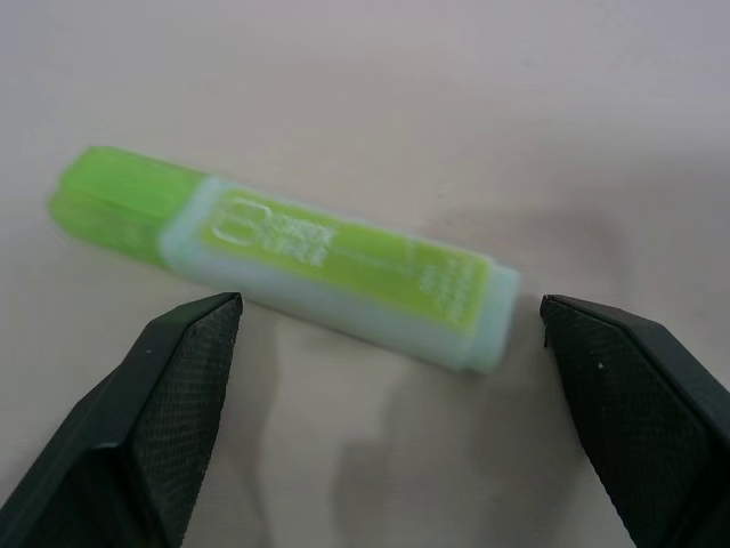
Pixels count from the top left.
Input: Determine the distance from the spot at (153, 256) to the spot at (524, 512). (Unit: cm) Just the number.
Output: 9.6
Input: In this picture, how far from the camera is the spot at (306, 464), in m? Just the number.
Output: 0.088
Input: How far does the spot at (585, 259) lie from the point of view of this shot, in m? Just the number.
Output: 0.106
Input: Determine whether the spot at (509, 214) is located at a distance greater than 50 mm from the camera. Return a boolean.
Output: True
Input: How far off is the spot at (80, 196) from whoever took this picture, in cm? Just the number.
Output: 10.5
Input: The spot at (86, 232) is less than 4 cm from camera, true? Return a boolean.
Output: False
